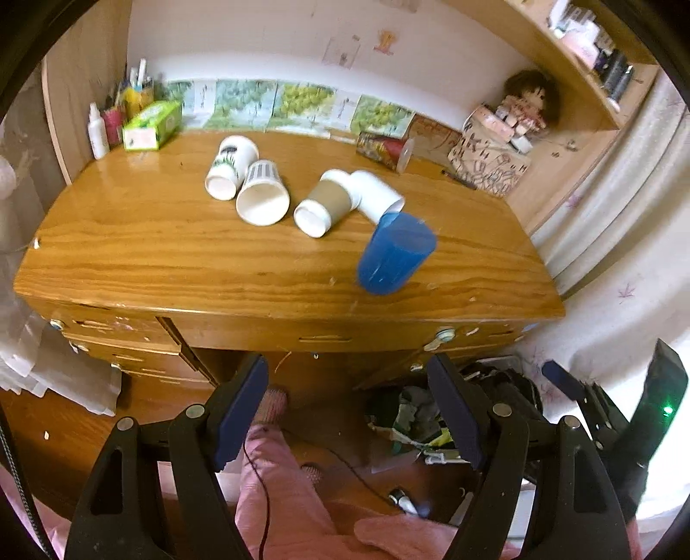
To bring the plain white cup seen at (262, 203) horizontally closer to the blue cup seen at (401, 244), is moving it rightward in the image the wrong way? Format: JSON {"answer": "no"}
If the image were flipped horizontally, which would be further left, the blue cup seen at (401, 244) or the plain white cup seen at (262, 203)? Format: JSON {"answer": "the blue cup"}
